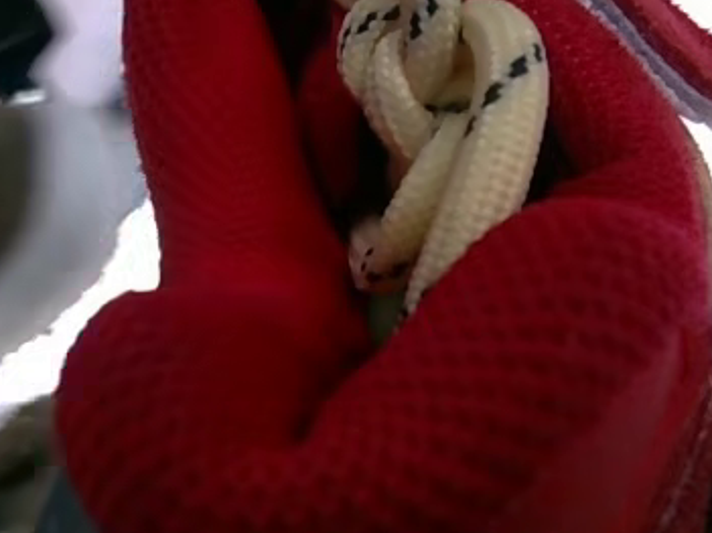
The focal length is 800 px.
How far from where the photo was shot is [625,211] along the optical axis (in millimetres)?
53

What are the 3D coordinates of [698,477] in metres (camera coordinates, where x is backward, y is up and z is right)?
(-0.063, -0.017, 0.027)

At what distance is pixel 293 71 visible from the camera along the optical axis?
7.2 centimetres

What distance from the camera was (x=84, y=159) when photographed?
323 millimetres

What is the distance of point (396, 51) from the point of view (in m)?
0.062

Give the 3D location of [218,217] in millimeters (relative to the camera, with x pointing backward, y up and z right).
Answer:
(-59, 4, -10)

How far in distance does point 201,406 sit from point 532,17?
3.9cm

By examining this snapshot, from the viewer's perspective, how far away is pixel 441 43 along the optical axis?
0.200 ft

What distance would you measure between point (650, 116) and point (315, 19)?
0.031 metres

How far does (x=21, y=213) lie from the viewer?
31.0cm

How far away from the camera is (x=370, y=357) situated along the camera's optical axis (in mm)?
61

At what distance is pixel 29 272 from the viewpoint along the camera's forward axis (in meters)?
0.321

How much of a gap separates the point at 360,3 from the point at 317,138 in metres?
0.012

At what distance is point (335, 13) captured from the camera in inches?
2.75

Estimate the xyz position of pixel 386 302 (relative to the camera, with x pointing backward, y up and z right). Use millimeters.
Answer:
(-62, -3, 2)

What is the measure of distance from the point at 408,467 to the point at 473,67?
31mm

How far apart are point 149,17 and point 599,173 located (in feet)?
0.123
